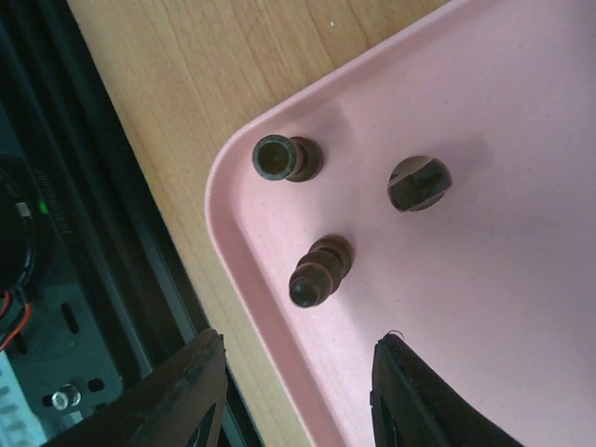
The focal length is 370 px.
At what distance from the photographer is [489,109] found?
116 mm

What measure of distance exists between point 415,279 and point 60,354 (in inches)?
6.82

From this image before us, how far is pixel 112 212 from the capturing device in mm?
171

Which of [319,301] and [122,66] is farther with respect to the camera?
[122,66]

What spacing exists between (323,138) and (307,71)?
2.5 centimetres

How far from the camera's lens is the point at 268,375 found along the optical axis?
0.510 ft

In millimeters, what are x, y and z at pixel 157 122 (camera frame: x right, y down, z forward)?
(-59, -42, 153)

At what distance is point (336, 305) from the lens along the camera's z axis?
140 millimetres

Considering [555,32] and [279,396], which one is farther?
[279,396]

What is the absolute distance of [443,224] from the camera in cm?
12.5

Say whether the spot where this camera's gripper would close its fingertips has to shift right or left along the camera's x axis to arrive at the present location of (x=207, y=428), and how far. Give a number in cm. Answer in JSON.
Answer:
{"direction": "left", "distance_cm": 2.2}

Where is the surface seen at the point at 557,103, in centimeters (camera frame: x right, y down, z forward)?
(8.0, -3.7, 11.1)

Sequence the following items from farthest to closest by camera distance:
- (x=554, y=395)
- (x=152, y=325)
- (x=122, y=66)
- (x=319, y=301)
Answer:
(x=152, y=325)
(x=122, y=66)
(x=554, y=395)
(x=319, y=301)

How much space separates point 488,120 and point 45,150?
0.627 ft

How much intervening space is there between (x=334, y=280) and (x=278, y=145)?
0.143 feet

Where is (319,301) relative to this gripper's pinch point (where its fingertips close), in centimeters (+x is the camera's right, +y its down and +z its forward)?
(0.5, -1.2, 0.7)

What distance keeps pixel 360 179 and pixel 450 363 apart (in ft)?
0.243

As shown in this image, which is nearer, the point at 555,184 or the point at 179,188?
the point at 555,184

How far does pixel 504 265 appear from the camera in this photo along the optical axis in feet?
0.399

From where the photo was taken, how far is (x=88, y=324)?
171 millimetres

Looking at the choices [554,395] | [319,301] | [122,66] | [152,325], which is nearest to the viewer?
[319,301]

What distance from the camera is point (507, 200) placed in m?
0.119

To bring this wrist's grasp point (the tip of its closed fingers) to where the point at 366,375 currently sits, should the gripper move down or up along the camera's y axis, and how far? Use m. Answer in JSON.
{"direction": "down", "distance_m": 0.025}

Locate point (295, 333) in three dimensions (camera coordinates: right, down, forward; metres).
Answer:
(-0.001, 0.045, 0.147)

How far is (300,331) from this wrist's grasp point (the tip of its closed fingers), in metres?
0.052

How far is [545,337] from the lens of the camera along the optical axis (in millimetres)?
121

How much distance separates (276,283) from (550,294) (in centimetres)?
9.6
